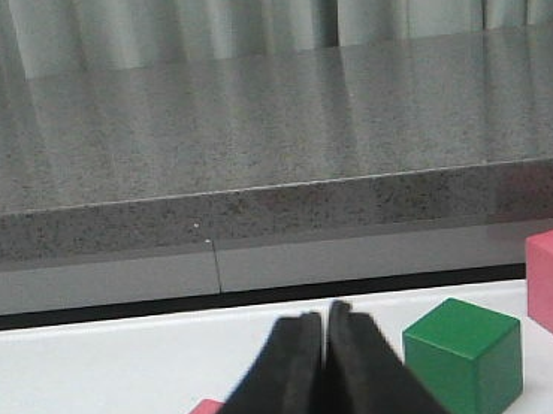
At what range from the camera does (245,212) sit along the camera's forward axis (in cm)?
54.8

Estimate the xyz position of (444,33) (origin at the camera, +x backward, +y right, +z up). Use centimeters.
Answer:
(-110.6, 25.7, 26.6)

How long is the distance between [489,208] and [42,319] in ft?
1.176

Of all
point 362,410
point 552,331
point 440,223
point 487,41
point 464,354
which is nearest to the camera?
point 362,410

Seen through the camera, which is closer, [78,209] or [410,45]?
[78,209]

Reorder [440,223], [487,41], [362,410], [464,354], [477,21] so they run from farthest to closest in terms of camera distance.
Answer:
[477,21], [487,41], [440,223], [464,354], [362,410]

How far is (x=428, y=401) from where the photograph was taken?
0.089 m

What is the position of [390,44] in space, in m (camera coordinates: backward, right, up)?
(-1.096, 0.173, 0.247)

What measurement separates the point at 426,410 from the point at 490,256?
497 mm

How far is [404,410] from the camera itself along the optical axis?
86 millimetres

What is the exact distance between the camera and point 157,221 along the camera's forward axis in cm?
55.4

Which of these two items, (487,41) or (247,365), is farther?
(487,41)

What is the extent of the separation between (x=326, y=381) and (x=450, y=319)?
32.8cm

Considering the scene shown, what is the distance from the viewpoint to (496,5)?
108.6 centimetres

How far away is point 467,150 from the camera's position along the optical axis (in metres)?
0.553

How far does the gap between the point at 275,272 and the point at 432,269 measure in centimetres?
12.3

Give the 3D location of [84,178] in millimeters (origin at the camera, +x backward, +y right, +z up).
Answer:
(-619, -158, 24)

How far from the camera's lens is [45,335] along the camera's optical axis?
1.912 ft

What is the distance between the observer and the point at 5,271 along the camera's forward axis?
0.581 m

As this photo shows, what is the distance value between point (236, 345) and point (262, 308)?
5.2 centimetres

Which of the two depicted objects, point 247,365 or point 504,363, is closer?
point 504,363

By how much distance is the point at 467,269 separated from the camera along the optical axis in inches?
22.36

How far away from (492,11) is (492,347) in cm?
82.2
